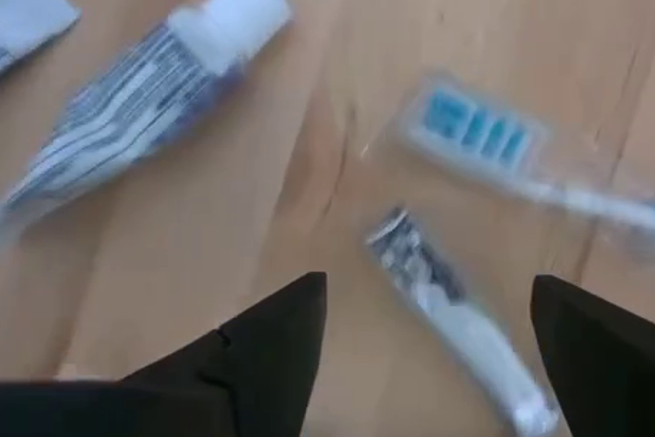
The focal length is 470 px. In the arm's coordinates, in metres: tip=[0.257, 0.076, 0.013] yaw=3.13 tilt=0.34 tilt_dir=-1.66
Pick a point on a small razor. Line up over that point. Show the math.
Small razor: pixel (450, 314)
Where the gripper would land: (432, 280)
Gap right in the picture ≈ 0.005 m
Gap up in the picture ≈ -0.009 m
Picture right, in the arm's axes = (cos(yaw), sin(yaw)) = (cos(3.13), sin(3.13)) = (-1.000, 0.012)
Picture up, in the arm's axes = (-sin(yaw), cos(yaw)) = (-0.012, -1.000)
Move = gap right * picture right + gap up * picture up = 0.005 * (-1.000, 0.012) + (-0.009) * (-0.012, -1.000) = (-0.005, 0.009) m
Goal = tip + move = (0.257, 0.076) + (-0.005, 0.009) = (0.252, 0.085) m
Length of the move = sqrt((-0.005)^2 + 0.009^2) = 0.010 m
Lined up before moving (within 0.02 m)? 0.010 < 0.02, so yes
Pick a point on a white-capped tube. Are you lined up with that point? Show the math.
White-capped tube: pixel (140, 86)
Where the gripper would land: (432, 280)
Gap right in the picture ≈ -0.072 m
Gap up in the picture ≈ 0.048 m
Picture right, in the arm's axes = (cos(yaw), sin(yaw)) = (cos(3.13), sin(3.13)) = (-1.000, 0.012)
Picture up, in the arm's axes = (-sin(yaw), cos(yaw)) = (-0.012, -1.000)
Move = gap right * picture right + gap up * picture up = -0.072 * (-1.000, 0.012) + 0.048 * (-0.012, -1.000) = (0.071, -0.049) m
Goal = tip + move = (0.257, 0.076) + (0.071, -0.049) = (0.328, 0.027) m
Length of the move = sqrt(0.071^2 + (-0.049)^2) = 0.086 m
Lined up (within 0.02 m)? 0.086 >= 0.02, so no
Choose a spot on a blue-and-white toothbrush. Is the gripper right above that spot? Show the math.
Blue-and-white toothbrush: pixel (614, 201)
Where the gripper would land: (432, 280)
Gap right in the picture ≈ 0.055 m
Gap up in the picture ≈ 0.021 m
Picture right, in the arm's axes = (cos(yaw), sin(yaw)) = (cos(3.13), sin(3.13)) = (-1.000, 0.012)
Picture up, in the arm's axes = (-sin(yaw), cos(yaw)) = (-0.012, -1.000)
Move = gap right * picture right + gap up * picture up = 0.055 * (-1.000, 0.012) + 0.021 * (-0.012, -1.000) = (-0.055, -0.020) m
Goal = tip + move = (0.257, 0.076) + (-0.055, -0.020) = (0.202, 0.056) m
Length of the move = sqrt((-0.055)^2 + (-0.020)^2) = 0.059 m
Lined up (within 0.02 m)? 0.059 >= 0.02, so no
